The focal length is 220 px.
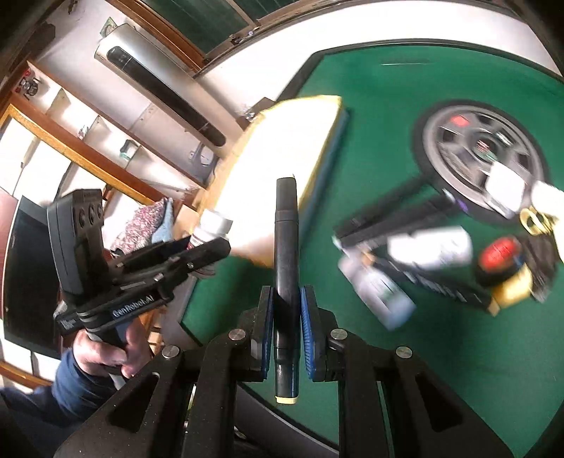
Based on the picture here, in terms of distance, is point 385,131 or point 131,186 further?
point 131,186

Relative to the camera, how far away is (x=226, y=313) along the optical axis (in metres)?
0.254

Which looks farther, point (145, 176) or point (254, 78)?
point (145, 176)

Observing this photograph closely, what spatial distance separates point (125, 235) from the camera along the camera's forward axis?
1.184 m

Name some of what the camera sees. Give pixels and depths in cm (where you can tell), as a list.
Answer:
- white charger (504, 183)
- round grey disc (469, 141)
- black marker (286, 261): 11.9 cm

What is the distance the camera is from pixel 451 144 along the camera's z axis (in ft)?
0.597

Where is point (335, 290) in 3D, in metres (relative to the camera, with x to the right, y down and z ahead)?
(0.050, 0.050, 0.198)

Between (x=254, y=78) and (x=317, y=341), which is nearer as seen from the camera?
(x=317, y=341)

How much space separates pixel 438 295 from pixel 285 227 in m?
0.144

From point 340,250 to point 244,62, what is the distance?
1571 millimetres

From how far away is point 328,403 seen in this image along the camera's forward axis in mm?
153

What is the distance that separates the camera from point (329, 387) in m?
0.161

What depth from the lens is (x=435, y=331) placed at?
135mm

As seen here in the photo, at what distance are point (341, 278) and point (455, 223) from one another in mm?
126

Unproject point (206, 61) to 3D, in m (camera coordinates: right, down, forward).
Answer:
(-0.594, -1.361, 1.163)

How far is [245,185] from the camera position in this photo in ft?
1.053

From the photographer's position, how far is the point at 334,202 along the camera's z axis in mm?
236

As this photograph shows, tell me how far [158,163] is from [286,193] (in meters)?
1.754
